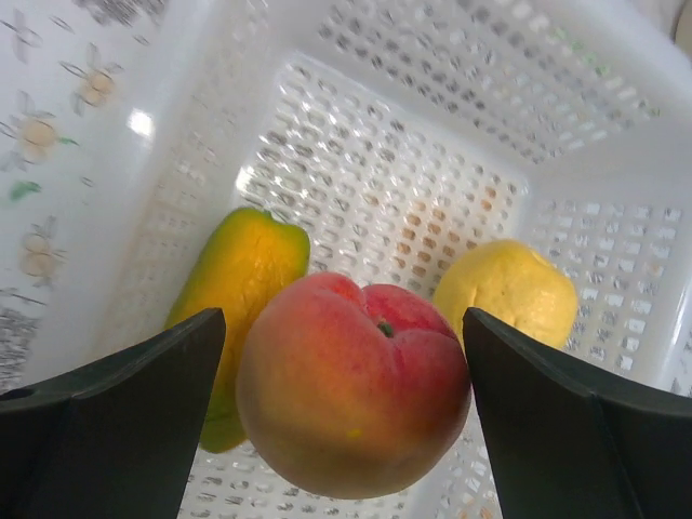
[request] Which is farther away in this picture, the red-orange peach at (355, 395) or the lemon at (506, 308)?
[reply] lemon
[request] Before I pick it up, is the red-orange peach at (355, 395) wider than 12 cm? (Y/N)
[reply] N
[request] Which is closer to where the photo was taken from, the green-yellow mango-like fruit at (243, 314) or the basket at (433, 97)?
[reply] green-yellow mango-like fruit
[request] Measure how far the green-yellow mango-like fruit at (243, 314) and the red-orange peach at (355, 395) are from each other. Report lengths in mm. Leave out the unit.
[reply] 83
